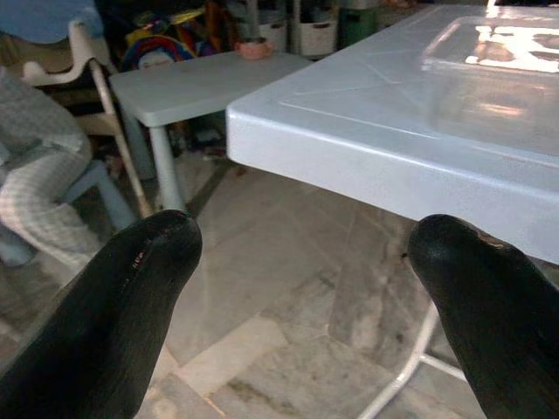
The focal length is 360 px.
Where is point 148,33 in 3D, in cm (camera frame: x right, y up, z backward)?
(-51.1, 68.0, -137.4)

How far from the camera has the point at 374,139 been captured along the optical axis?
0.236 metres

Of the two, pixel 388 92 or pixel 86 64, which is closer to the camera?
pixel 388 92

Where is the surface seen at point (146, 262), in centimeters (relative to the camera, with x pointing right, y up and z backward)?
(-2.7, -1.1, -7.1)

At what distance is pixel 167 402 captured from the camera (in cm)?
81.9

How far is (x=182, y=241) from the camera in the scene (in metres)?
0.090

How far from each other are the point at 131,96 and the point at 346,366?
1.010 meters

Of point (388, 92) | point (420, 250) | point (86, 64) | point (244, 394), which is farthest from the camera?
point (86, 64)

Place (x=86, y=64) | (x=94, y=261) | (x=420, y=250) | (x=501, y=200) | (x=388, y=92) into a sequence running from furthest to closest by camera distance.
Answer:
(x=86, y=64) → (x=388, y=92) → (x=501, y=200) → (x=420, y=250) → (x=94, y=261)

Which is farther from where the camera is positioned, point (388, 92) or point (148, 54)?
point (148, 54)

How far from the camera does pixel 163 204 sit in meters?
1.170

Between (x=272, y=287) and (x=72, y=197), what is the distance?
62.3 centimetres

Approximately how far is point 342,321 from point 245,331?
260 millimetres

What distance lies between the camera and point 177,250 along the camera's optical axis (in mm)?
87

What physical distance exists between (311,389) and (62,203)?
75.0 centimetres

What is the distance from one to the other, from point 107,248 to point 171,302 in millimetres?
22

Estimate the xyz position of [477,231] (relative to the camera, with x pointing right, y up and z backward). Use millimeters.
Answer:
(48, -5, -87)

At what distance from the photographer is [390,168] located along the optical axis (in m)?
0.224

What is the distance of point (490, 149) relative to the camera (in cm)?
22.4

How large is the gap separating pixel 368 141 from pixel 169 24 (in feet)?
4.689

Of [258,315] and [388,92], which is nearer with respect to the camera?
[388,92]

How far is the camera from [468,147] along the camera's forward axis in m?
0.225

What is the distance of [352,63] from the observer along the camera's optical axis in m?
0.405
